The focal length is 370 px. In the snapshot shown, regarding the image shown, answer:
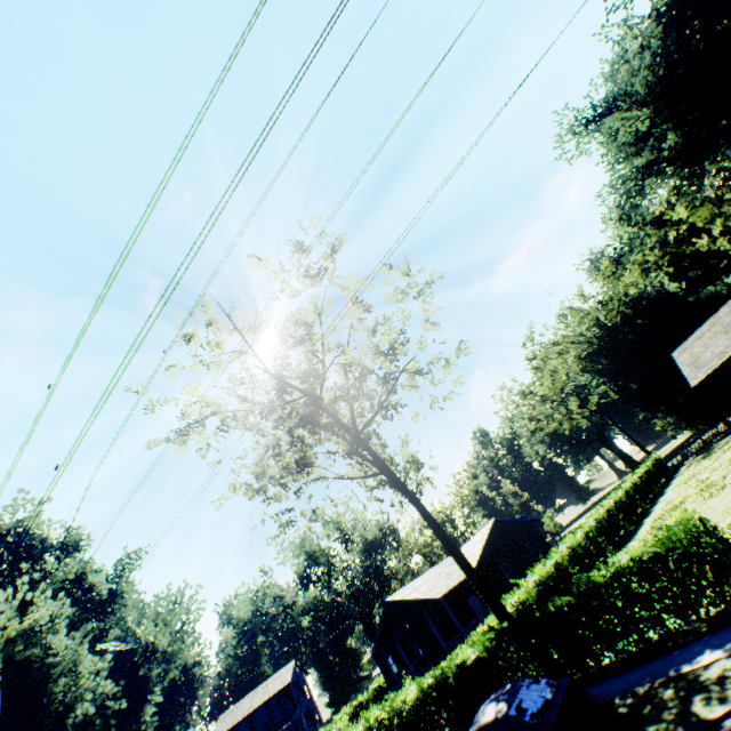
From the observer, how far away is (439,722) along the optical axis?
1571cm

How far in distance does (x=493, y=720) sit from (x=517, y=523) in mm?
30116

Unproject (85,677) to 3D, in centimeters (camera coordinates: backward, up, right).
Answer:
(-2148, -1836, -1648)

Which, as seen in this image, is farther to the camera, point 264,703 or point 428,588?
point 264,703

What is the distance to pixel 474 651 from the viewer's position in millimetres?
14320

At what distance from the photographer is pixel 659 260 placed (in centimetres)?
4850

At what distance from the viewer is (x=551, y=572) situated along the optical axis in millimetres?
22250

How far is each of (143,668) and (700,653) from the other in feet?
115

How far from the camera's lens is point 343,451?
24688 mm

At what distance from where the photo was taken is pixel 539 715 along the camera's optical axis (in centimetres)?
812

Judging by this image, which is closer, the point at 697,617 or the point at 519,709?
the point at 519,709

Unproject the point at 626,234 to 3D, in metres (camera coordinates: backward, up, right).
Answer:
(-54.12, 19.37, 38.65)

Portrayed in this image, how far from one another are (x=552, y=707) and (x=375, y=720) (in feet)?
50.6

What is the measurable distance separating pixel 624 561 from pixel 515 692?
459 cm

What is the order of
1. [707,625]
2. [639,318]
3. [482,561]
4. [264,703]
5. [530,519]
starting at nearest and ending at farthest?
1. [707,625]
2. [482,561]
3. [530,519]
4. [639,318]
5. [264,703]

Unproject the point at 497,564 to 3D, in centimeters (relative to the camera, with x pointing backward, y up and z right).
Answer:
(-3058, -1667, 1104)

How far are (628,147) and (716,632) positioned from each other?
148 ft

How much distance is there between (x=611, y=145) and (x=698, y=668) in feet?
154

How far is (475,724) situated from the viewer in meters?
9.09

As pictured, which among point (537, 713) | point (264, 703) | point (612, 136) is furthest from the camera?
point (264, 703)

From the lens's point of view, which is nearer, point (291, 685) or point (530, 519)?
point (530, 519)

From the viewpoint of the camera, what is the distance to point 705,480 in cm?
2478

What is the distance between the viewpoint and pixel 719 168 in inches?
1687
